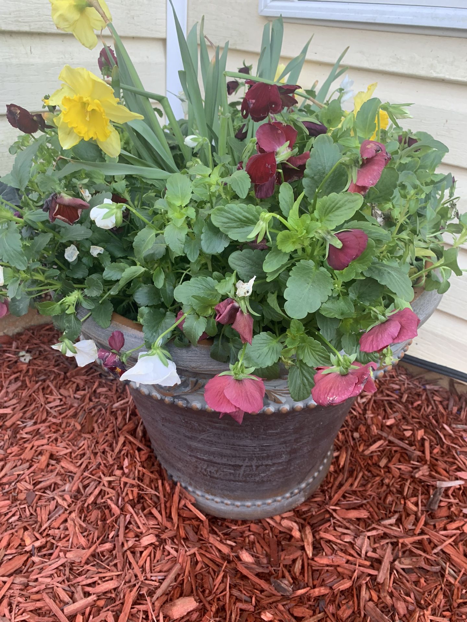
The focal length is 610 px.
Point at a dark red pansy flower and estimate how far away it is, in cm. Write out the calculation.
Location: (342, 384)
Opposite edges: (311, 394), (371, 375)
Apparent size = sqrt((371 - 311)^2 + (394 - 375)^2) = 63 px
True size ≈ 5.9 cm
Depth = focal length * true size / apparent size = 610 * 5.9 / 63 = 57.1 cm
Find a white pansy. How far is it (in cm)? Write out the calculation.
Location: (152, 371)
Opposite edges: (125, 371), (177, 374)
Apparent size = sqrt((177 - 125)^2 + (374 - 371)^2) = 52 px
True size ≈ 5.4 cm
Depth = focal length * true size / apparent size = 610 * 5.4 / 52 = 63.3 cm
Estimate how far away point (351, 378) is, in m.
0.577
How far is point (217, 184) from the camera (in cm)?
67.7
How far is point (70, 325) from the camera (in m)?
0.735
